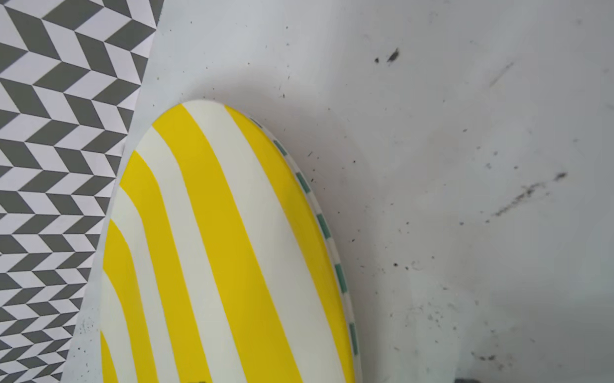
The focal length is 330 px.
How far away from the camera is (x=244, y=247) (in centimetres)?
14.0

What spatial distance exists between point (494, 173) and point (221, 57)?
0.155 meters

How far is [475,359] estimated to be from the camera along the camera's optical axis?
0.096 metres

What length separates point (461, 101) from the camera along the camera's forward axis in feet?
0.334

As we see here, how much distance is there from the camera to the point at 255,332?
0.133 m

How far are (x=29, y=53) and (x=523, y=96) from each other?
0.993ft

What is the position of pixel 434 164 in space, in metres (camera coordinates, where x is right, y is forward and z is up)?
(0.040, 0.106, 0.008)

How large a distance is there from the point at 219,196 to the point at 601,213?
13.2cm

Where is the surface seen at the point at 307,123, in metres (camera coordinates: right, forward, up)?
(0.000, 0.142, 0.027)

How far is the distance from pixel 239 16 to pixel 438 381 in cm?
18.1

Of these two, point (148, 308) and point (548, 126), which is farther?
point (148, 308)

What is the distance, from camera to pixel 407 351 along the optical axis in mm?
108

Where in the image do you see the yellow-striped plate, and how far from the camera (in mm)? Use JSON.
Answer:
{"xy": [222, 279], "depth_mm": 151}

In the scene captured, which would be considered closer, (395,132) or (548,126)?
(548,126)

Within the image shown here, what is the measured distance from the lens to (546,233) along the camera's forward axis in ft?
0.284

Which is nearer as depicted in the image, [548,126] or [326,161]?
[548,126]

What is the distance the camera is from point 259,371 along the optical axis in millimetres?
130

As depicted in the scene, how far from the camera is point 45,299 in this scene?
0.368 metres
